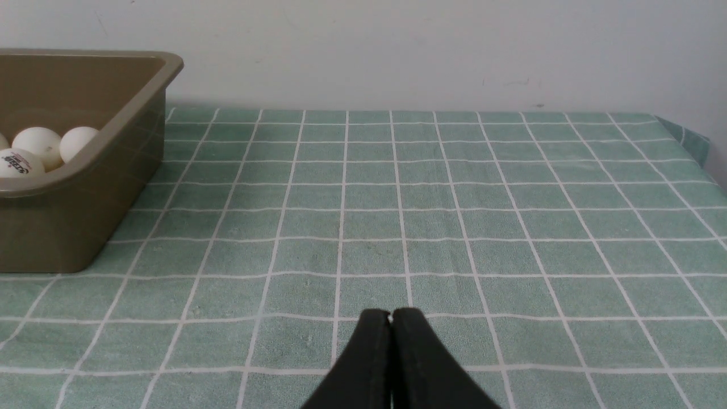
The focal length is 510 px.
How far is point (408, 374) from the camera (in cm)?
8.7
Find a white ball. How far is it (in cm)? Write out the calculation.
Pixel: (36, 140)
Endpoints: (35, 155), (52, 131)
Apparent size = √((52 − 35)² + (155 − 131)²) = 29 px
Actual size ≈ 2.7 cm
Distance = focal length × actual size / apparent size = 510 × 2.7 / 29 = 47.5 cm
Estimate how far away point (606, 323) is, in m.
0.323
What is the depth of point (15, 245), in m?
0.330
